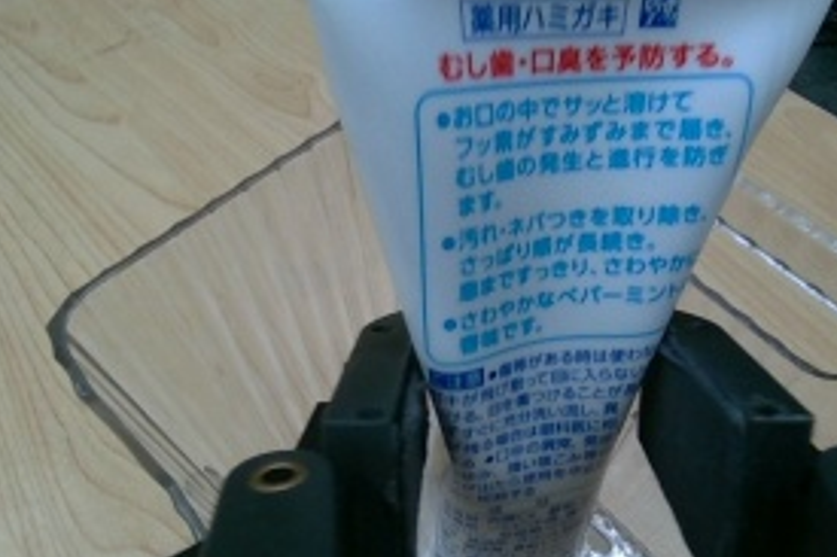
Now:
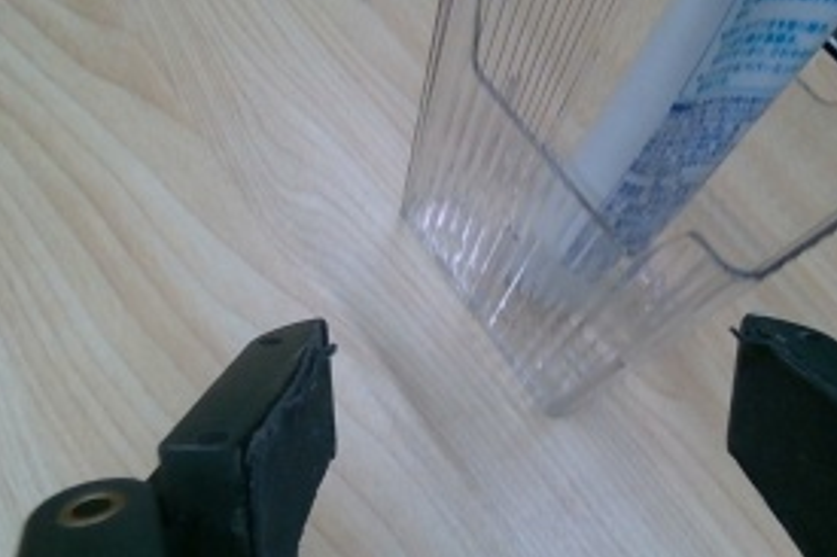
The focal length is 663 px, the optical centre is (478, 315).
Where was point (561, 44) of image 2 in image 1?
hidden
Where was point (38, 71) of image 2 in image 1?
out of view
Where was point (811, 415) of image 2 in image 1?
on the gripper
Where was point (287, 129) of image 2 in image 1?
[109, 453]
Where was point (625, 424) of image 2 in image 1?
out of view
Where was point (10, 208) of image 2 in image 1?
out of view
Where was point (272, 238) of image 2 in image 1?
out of view
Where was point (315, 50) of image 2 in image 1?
[155, 323]
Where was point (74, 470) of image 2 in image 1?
out of view
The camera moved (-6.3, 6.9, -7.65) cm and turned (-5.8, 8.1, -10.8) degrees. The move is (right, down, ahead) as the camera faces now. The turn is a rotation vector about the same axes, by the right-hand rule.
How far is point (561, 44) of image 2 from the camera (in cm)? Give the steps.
Same point in image 1: hidden, so can't triangulate
Depth: about 23.4 cm
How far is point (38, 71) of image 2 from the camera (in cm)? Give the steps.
Same point in image 1: out of view, so can't triangulate
Depth: about 23.1 cm
